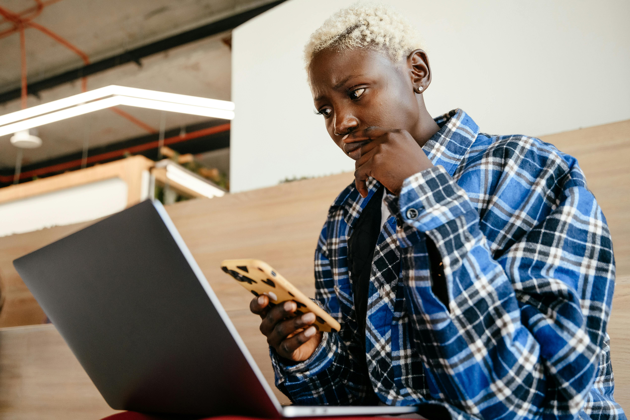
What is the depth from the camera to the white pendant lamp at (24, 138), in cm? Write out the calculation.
Edge pixels: (10, 140), (41, 140)
True size across the view ~ 31.7 cm
Apparent size = 41 - 10 = 31 px
Focal length ~ 430 px
Depth = focal length * true size / apparent size = 430 * 31.7 / 31 = 439.7 cm
